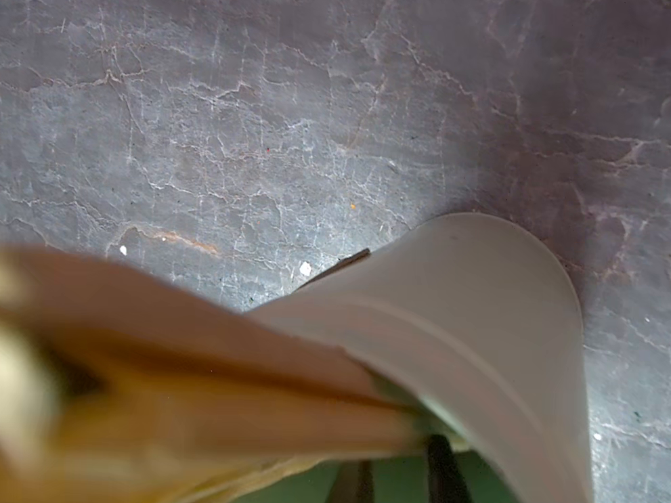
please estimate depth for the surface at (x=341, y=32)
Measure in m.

0.234

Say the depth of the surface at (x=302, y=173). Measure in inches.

10.3

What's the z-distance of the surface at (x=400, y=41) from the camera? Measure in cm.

22.0

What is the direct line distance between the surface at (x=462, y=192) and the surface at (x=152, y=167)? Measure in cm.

20.5

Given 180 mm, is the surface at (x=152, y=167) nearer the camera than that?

No.

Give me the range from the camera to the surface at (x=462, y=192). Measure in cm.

21.8

